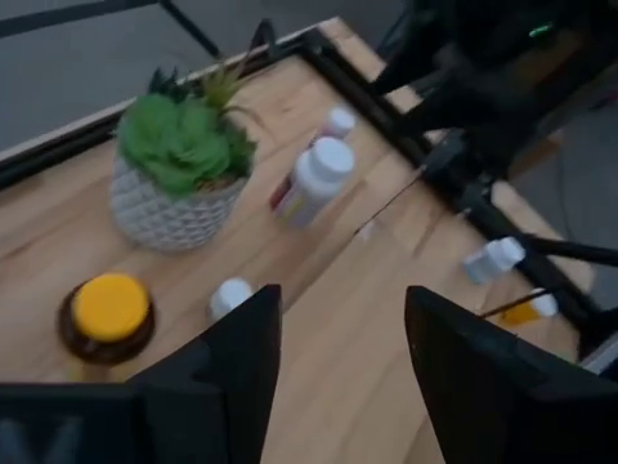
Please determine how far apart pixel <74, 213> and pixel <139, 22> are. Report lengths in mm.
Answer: 1670 millimetres
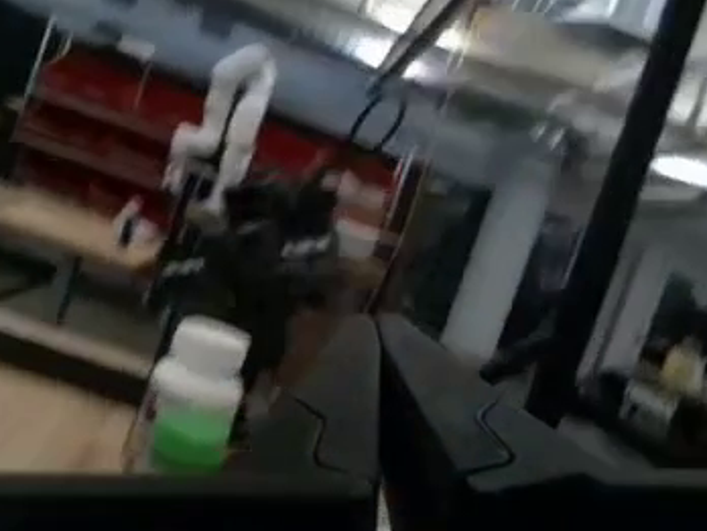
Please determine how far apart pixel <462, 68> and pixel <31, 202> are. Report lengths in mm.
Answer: 2997 millimetres
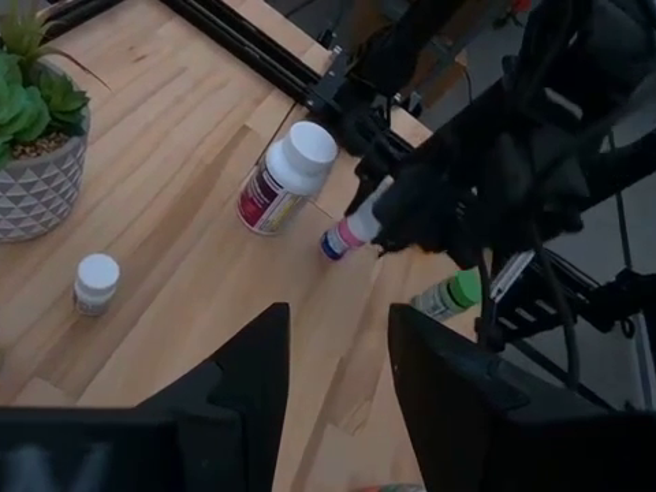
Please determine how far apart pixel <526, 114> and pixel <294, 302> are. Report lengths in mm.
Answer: 293 millimetres
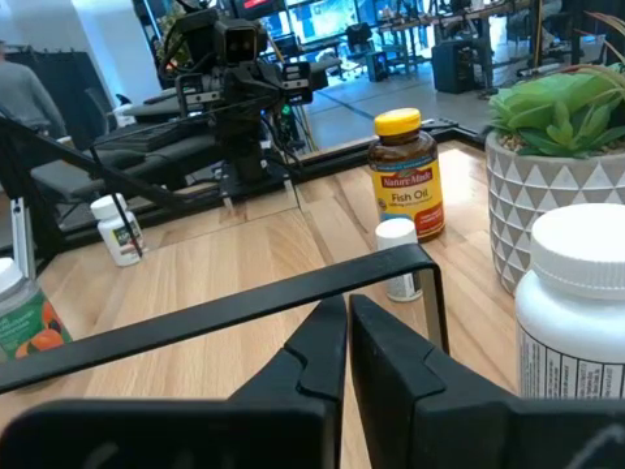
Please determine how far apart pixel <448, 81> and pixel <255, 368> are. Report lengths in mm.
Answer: 5553 millimetres
